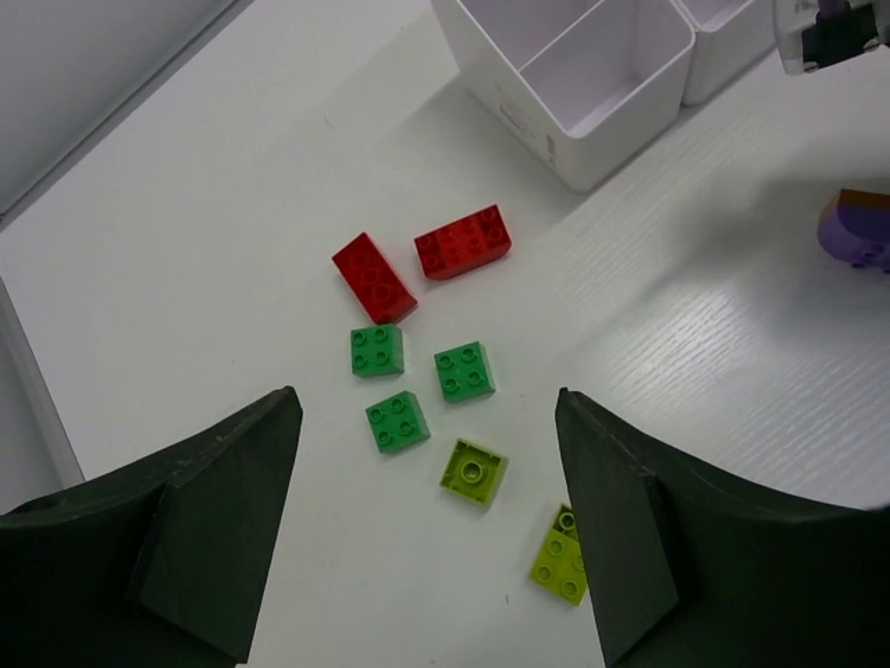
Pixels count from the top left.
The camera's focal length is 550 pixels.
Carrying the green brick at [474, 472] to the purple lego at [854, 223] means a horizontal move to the right in the frame.
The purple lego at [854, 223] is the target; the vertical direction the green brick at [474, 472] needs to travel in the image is up.
